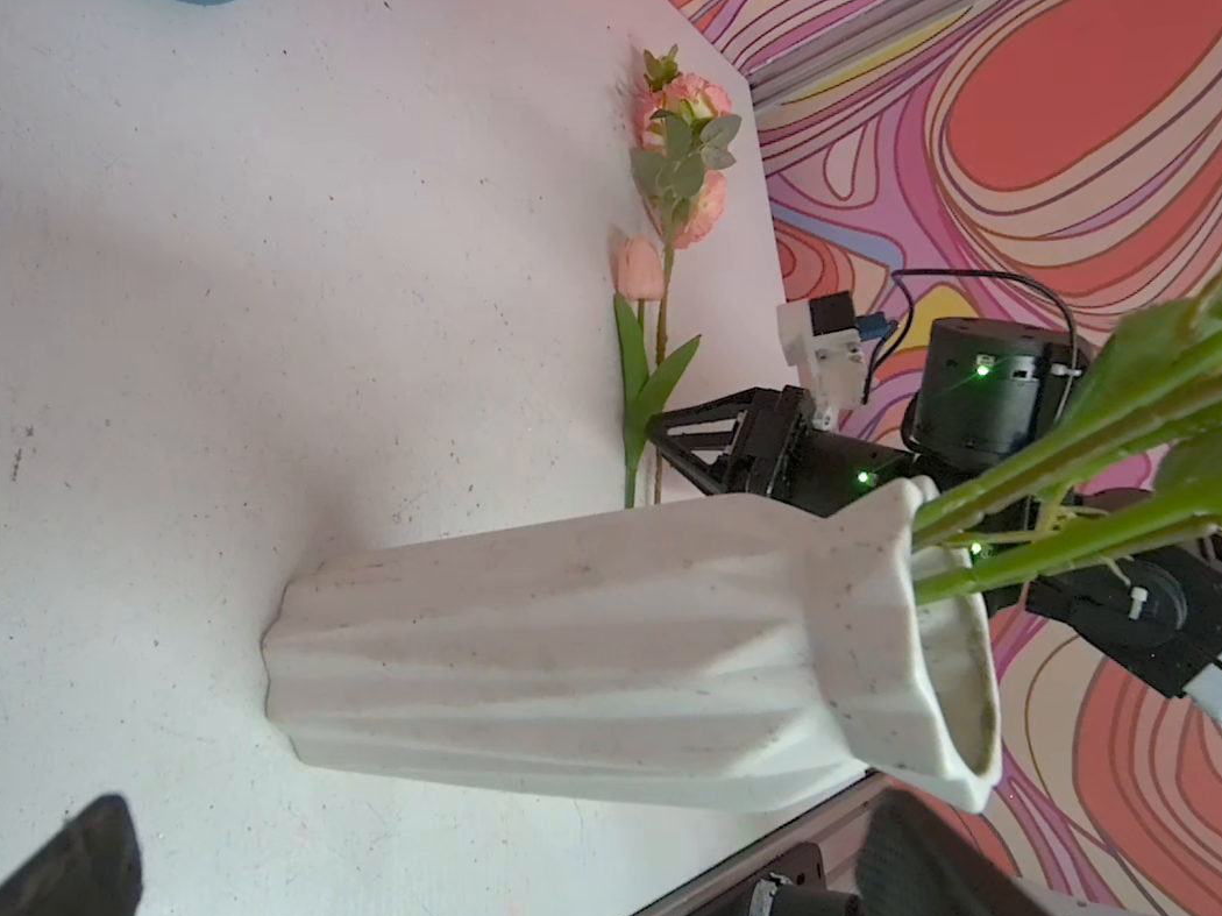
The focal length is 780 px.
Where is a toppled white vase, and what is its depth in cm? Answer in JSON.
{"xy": [700, 654], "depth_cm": 18.6}
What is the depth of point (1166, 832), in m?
0.616
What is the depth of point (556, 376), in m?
0.496
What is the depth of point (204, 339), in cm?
31.9
